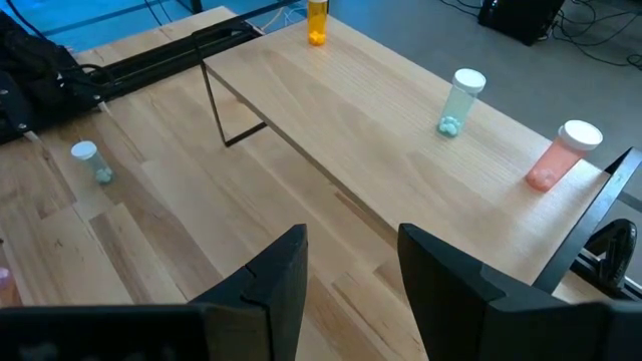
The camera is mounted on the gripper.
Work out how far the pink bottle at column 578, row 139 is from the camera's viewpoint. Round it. Approx. 24 cm.
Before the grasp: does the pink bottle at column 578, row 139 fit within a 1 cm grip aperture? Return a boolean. False
